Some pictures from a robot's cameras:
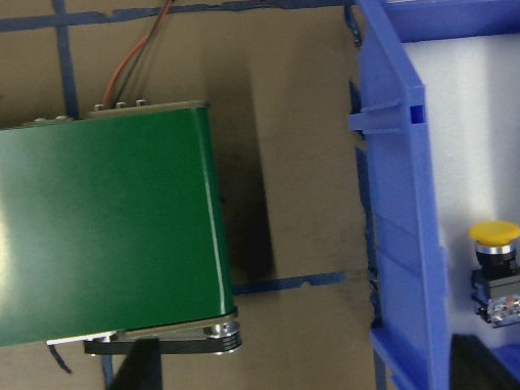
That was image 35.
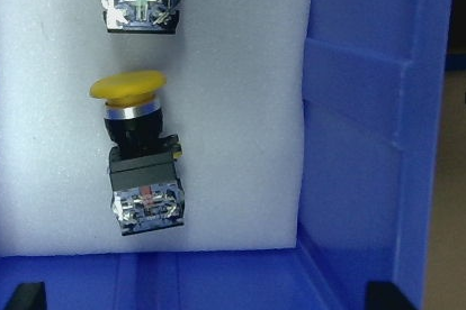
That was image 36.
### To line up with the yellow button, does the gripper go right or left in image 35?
Right

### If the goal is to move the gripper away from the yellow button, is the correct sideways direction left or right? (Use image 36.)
Right

